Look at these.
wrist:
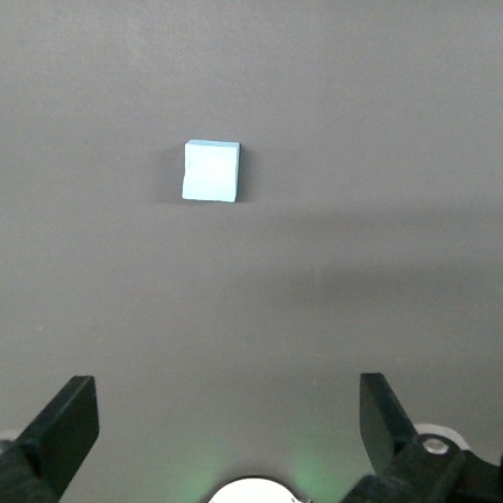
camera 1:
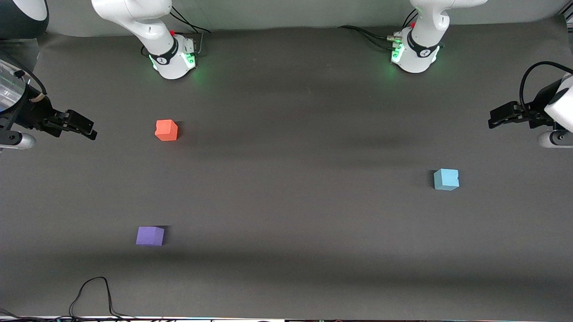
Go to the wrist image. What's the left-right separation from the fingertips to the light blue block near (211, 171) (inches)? 1.7 inches to the left
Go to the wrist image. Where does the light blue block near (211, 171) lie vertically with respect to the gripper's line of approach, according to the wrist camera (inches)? 4.0 inches up
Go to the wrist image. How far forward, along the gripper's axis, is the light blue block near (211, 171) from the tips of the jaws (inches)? 13.7 inches
